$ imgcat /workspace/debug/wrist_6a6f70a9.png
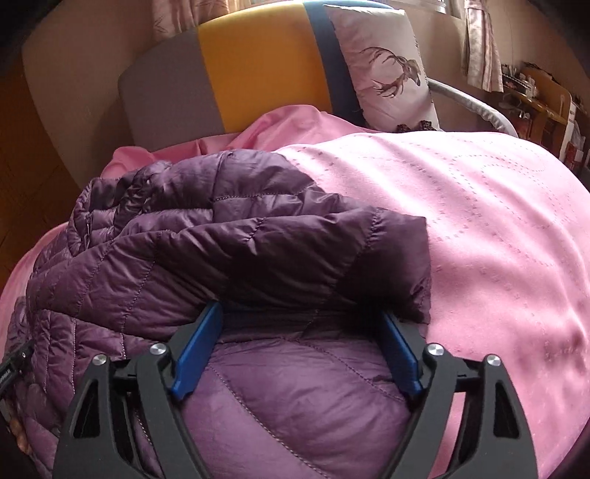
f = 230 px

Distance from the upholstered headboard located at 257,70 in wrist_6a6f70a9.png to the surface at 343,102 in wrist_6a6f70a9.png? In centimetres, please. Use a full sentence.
The distance separating the surface at 343,102 in wrist_6a6f70a9.png and the upholstered headboard located at 257,70 in wrist_6a6f70a9.png is roughly 31.4 centimetres.
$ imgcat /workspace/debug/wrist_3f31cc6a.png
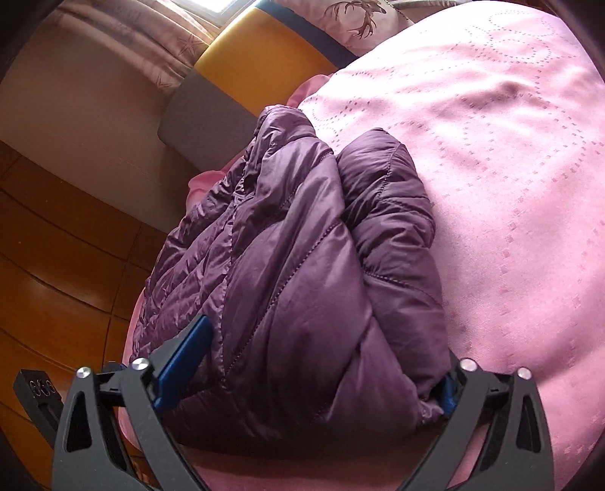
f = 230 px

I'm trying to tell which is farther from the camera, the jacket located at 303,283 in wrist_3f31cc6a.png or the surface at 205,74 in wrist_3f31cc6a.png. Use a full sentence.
Comparing how far the jacket located at 303,283 in wrist_3f31cc6a.png and the surface at 205,74 in wrist_3f31cc6a.png are from the camera, the farther is the surface at 205,74 in wrist_3f31cc6a.png.
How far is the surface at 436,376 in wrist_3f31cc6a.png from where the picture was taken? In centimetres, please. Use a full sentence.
The distance between the lens and the surface at 436,376 in wrist_3f31cc6a.png is 6.5 centimetres.
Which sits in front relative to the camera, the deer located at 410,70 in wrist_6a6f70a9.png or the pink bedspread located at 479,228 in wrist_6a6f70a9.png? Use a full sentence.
The deer located at 410,70 in wrist_6a6f70a9.png and the pink bedspread located at 479,228 in wrist_6a6f70a9.png differ in depth, and the closer of them is the pink bedspread.
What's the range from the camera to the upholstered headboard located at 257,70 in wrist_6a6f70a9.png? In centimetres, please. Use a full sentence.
The image puts the upholstered headboard located at 257,70 in wrist_6a6f70a9.png at a depth of 58.3 centimetres.
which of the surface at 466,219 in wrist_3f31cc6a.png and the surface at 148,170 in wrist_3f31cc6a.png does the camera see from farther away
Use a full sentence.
Comparing the surface at 466,219 in wrist_3f31cc6a.png with the surface at 148,170 in wrist_3f31cc6a.png, the object at greater depth is the surface at 148,170 in wrist_3f31cc6a.png.
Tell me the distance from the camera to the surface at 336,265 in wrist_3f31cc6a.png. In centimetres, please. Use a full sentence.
The estimated depth of the surface at 336,265 in wrist_3f31cc6a.png from the camera is 8.7 centimetres.
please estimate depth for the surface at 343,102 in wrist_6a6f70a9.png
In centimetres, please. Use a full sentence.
The distance between the camera and the surface at 343,102 in wrist_6a6f70a9.png comes out to 65.8 centimetres.
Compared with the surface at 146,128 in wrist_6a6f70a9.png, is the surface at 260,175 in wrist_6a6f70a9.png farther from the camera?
Nope
